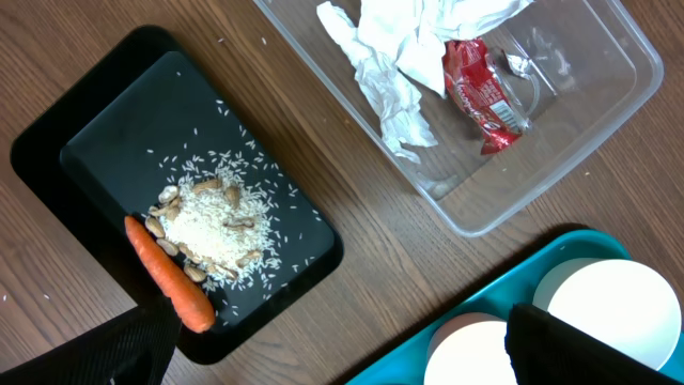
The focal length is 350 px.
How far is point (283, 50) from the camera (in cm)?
32.8
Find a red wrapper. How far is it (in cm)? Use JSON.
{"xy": [473, 87], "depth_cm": 30.9}
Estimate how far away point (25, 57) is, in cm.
32.9
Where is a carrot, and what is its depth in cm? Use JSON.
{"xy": [193, 308], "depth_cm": 32.6}
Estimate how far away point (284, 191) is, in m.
0.339
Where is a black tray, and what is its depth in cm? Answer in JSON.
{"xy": [134, 108], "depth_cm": 33.1}
